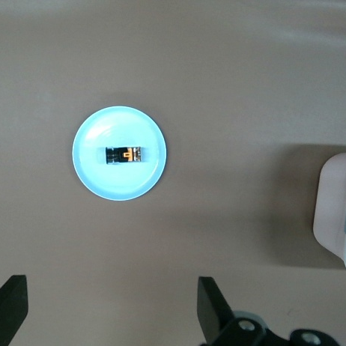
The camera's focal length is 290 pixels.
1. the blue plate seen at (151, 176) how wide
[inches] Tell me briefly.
roughly 7.5in
